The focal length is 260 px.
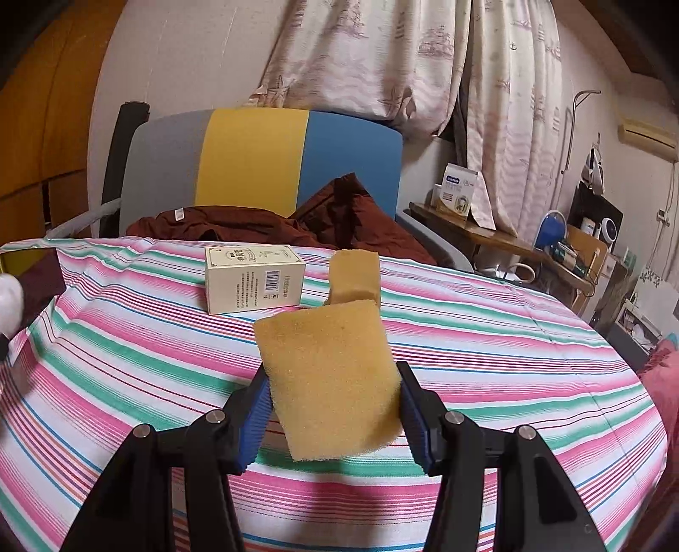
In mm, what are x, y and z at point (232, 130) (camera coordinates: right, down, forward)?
(-361, -593, 747)

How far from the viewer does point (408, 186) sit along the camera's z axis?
1.18 meters

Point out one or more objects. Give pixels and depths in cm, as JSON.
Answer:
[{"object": "yellow sponge", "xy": [331, 378], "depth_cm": 9.7}]

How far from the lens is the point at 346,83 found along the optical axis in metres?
0.77

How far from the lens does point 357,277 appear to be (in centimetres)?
19.8

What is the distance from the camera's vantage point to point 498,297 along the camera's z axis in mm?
378

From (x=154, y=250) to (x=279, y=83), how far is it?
0.94 meters

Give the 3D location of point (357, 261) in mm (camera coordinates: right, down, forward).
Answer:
(20, -29, 212)

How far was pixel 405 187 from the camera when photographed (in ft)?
3.89

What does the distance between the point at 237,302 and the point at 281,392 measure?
0.16 m

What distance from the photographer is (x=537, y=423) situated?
156 millimetres

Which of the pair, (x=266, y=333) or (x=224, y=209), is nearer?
(x=266, y=333)

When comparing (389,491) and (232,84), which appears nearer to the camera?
(389,491)

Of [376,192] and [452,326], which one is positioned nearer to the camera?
[452,326]

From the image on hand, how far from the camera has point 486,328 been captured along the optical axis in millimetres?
287

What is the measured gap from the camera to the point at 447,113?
84.5cm

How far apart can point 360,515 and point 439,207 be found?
1.18 meters

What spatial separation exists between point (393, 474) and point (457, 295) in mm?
295
